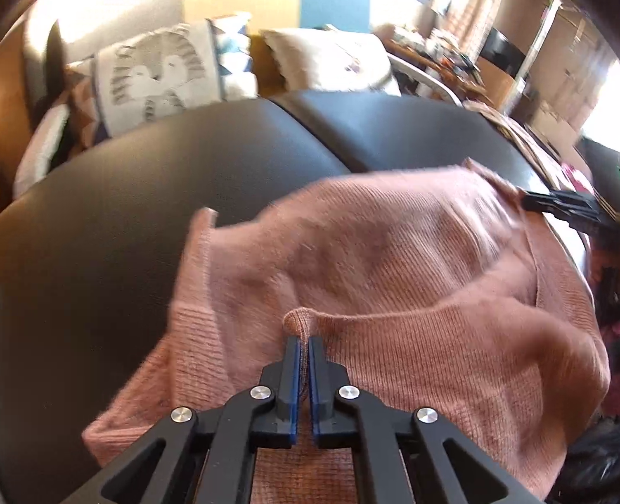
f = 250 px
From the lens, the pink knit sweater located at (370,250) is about 5.9 in away.
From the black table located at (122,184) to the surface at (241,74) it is 22.7 in.
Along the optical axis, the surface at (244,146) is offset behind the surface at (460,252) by 3.2 in.
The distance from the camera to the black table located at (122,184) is 7.5 in.
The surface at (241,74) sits 22.4 in from the camera.
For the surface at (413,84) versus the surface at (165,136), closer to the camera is the surface at (165,136).
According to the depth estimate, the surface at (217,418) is 2.4 in from the camera.
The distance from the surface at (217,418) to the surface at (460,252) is 6.9 in.
